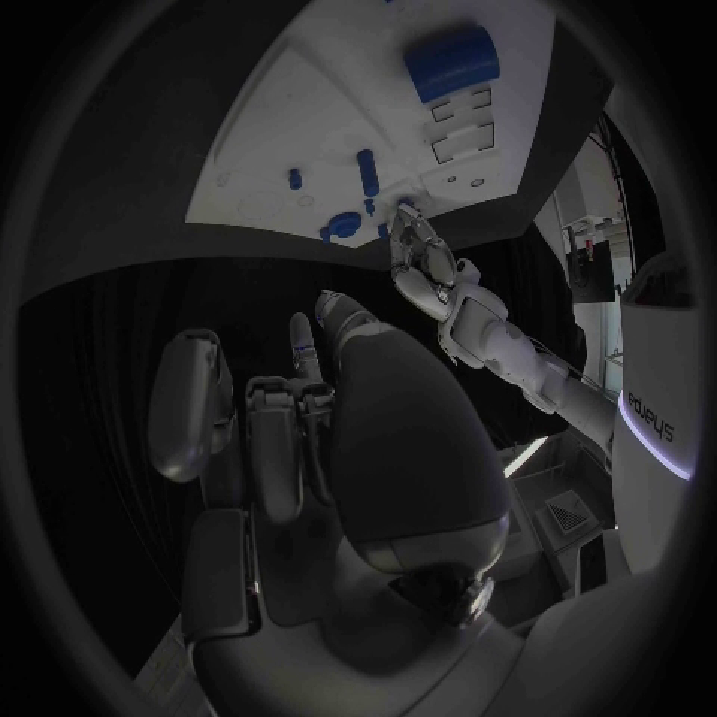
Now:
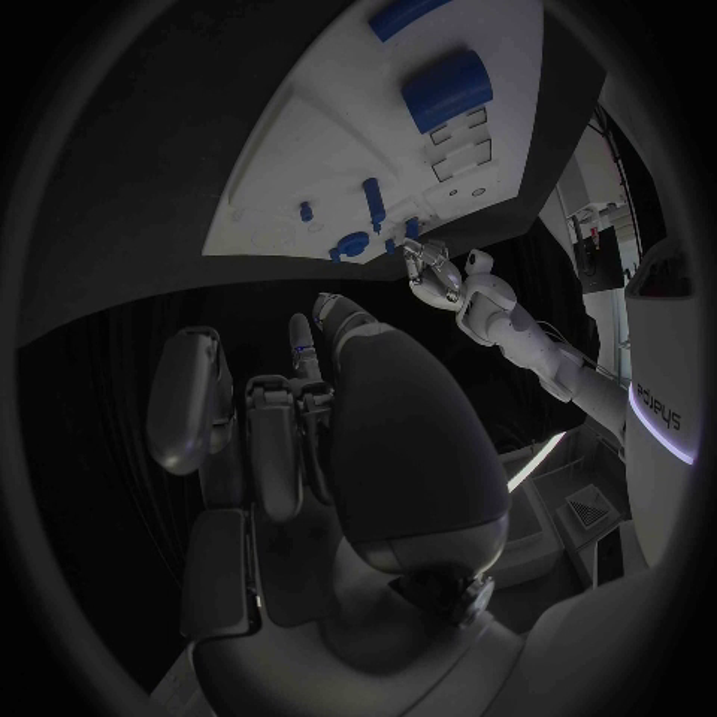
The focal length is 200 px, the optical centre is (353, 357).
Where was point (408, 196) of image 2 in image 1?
[404, 177]
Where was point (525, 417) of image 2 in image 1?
[509, 419]
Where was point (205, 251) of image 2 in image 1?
[188, 218]
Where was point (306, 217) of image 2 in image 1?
[295, 185]
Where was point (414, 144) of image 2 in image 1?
[414, 119]
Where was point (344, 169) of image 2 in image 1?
[338, 136]
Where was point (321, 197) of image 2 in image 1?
[313, 166]
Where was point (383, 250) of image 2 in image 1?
[375, 235]
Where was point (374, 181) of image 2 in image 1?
[369, 154]
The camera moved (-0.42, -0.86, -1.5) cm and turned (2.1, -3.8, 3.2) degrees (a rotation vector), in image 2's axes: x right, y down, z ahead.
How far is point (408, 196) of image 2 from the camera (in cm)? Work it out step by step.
Same point in image 1: (404, 177)
Lens distortion: too large to triangulate
Depth ≈ 24.5 cm
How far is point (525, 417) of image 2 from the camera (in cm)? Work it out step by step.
Same point in image 1: (509, 419)
Lens distortion: too large to triangulate
Depth ≈ 97.8 cm
